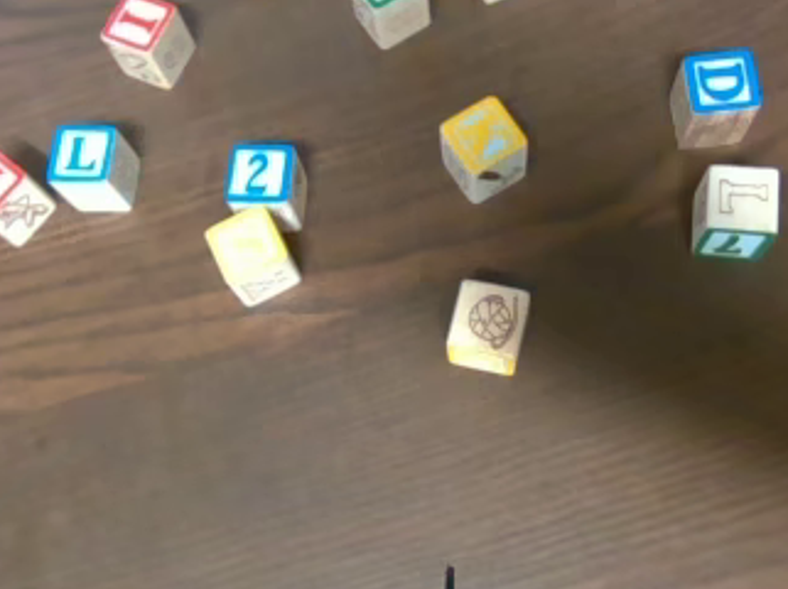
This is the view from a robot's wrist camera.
Determine the physical width of the yellow cube near (249, 246). Round it.

about 3 cm

Give me the range from the camera to the yellow cube near (249, 246). Round it.

about 35 cm

